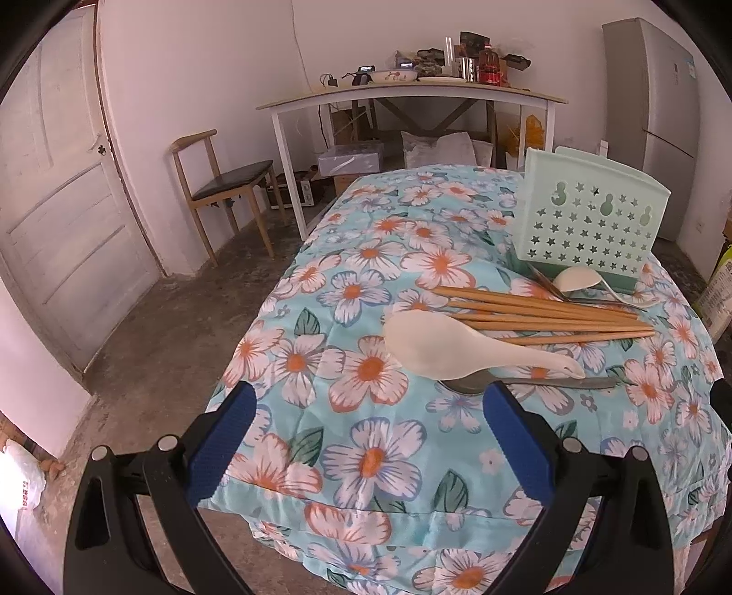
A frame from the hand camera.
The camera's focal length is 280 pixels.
How far into the scene is the wooden chair, counting from the camera in cm? No need to be exact.
113cm.
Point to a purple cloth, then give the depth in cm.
I can't spot any purple cloth.
What's the camera's distance to the surface at column 289, row 399 in cm? No need to be exact.
19cm.
